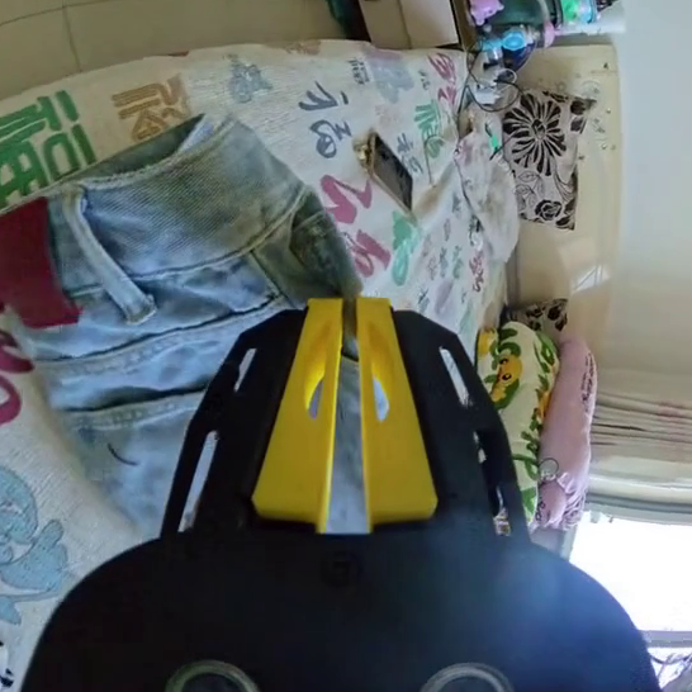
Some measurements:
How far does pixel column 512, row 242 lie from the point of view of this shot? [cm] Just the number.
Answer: 143.6
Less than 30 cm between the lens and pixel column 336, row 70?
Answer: Nope.
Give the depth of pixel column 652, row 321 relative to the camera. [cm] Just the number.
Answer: 177.2
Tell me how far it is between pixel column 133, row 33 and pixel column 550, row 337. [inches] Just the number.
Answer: 88.8
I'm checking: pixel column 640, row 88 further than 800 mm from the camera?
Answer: Yep.
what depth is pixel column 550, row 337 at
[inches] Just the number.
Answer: 73.0
